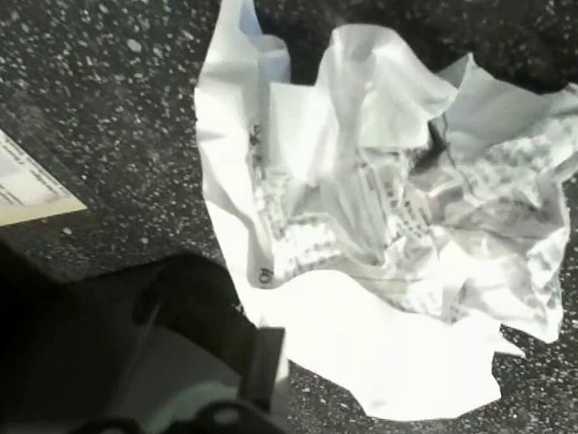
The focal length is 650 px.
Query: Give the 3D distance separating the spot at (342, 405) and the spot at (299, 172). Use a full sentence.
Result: Between the spot at (342, 405) and the spot at (299, 172), the distance is 0.235m.
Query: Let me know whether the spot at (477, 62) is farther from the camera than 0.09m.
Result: Yes
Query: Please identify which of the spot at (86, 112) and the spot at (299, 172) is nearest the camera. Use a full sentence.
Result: Of the spot at (299, 172) and the spot at (86, 112), the one nearer the lens is the spot at (299, 172).
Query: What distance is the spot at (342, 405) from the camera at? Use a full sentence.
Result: The distance between the lens and the spot at (342, 405) is 0.388m.
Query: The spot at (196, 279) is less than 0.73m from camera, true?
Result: Yes
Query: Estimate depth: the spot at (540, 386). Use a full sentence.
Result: The spot at (540, 386) has a depth from the camera of 0.293m.
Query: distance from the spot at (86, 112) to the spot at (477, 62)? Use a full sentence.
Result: The distance from the spot at (86, 112) to the spot at (477, 62) is 0.155m.
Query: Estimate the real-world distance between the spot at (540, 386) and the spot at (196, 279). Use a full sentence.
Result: A straight line from the spot at (540, 386) to the spot at (196, 279) would be 0.170m long.
